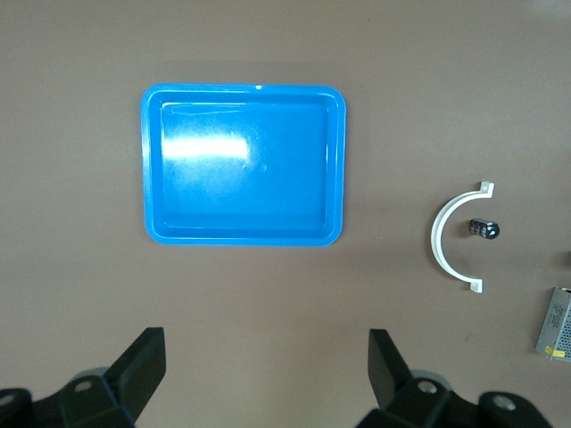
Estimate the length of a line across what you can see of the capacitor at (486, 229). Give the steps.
True size ~ 4.7 cm
Edges: (470, 225), (498, 232)
Apparent size = sqrt((498 - 470)**2 + (232 - 225)**2) = 29 px
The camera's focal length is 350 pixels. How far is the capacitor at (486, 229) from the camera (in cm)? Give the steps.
Distance = focal length * true size / apparent size = 350 * 4.7 / 29 = 56.7 cm
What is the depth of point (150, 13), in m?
0.562
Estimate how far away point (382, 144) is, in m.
0.600
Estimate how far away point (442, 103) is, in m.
0.593
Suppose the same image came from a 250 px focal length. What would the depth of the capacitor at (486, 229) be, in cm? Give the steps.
Distance = focal length * true size / apparent size = 250 * 4.7 / 29 = 40.5 cm
